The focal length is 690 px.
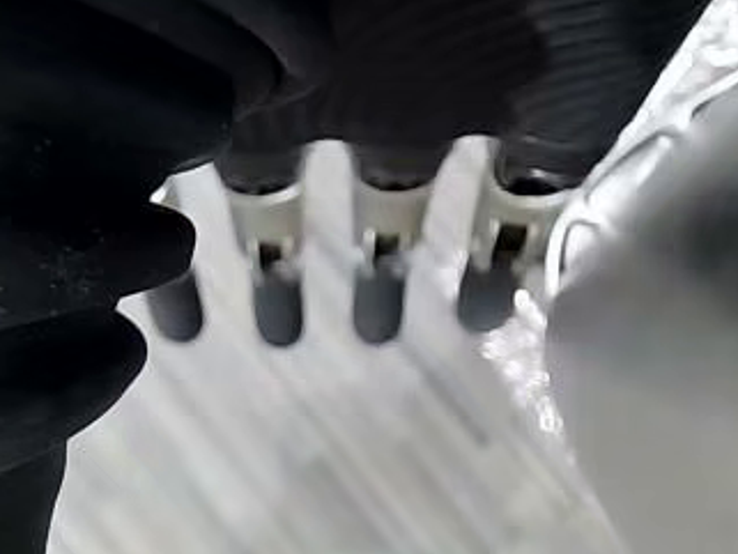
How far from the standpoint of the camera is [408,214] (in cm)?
13.8

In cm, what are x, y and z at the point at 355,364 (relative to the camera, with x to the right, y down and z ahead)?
(-1.1, 8.1, 63.2)

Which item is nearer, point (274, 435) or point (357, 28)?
point (357, 28)

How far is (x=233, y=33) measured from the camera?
66mm

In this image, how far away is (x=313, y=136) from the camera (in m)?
0.10

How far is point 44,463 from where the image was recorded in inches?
2.93

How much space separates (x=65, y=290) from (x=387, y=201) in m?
0.08

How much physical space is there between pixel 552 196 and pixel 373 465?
0.55 m

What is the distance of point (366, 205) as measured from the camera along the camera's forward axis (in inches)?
5.15

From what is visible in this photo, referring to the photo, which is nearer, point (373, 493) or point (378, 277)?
point (378, 277)

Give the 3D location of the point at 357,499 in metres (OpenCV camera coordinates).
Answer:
(-0.008, 0.210, 0.634)

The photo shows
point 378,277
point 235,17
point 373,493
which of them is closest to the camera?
point 235,17

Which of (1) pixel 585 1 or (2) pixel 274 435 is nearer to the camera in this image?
(1) pixel 585 1

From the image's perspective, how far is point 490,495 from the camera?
60.9 cm

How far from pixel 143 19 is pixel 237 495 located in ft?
2.15

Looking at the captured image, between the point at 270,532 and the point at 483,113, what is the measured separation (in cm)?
63.1

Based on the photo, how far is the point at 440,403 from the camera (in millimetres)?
618

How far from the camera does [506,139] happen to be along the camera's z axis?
0.10 metres

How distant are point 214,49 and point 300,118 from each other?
32mm

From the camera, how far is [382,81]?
3.55 inches

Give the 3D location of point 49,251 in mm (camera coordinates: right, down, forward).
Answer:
(-27, -2, 57)

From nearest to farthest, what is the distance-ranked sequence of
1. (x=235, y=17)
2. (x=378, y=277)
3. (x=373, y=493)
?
(x=235, y=17) < (x=378, y=277) < (x=373, y=493)

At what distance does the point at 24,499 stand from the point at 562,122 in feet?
0.25
